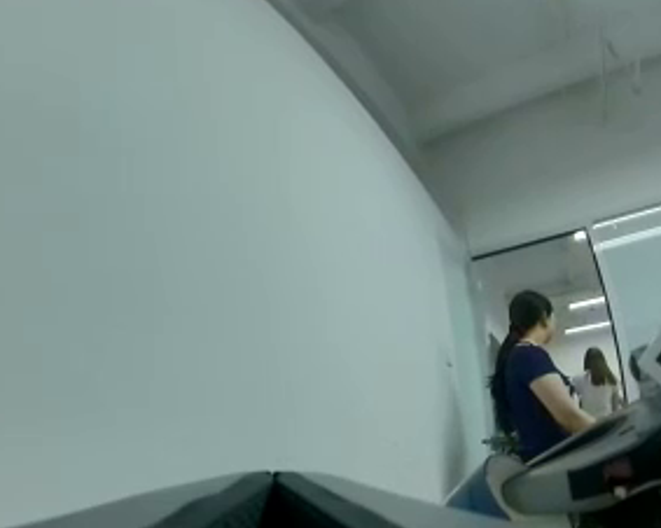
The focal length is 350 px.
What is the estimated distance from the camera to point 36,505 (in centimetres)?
25.2

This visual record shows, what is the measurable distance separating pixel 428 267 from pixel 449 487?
1069 mm

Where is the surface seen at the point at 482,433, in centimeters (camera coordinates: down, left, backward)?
(109.5, -104.2, -215.5)

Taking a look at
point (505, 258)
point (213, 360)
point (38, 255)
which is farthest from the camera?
point (505, 258)

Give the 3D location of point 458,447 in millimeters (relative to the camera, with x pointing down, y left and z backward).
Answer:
(918, -685, -1655)

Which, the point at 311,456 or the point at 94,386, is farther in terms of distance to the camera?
the point at 311,456

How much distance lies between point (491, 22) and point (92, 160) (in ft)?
8.414

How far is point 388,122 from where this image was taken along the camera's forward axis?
98.72 inches

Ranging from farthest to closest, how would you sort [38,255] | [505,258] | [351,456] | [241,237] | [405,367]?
[505,258]
[405,367]
[351,456]
[241,237]
[38,255]

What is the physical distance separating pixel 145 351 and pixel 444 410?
1.486 m

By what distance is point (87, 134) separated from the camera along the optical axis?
0.441 meters

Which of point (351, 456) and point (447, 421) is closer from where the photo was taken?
point (351, 456)

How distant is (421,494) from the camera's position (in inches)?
45.11

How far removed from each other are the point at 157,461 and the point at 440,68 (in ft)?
9.226

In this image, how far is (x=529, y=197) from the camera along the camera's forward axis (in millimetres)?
2499

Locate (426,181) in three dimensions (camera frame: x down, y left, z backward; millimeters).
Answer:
(-650, -753, -2773)

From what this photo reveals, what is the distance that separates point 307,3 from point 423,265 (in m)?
1.512

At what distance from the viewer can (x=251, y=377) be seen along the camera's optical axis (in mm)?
600

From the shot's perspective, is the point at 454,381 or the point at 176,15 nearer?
the point at 176,15

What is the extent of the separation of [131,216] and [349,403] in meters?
0.674

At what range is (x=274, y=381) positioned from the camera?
0.647 meters

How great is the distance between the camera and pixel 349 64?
2115 millimetres

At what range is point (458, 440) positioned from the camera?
1.682 m
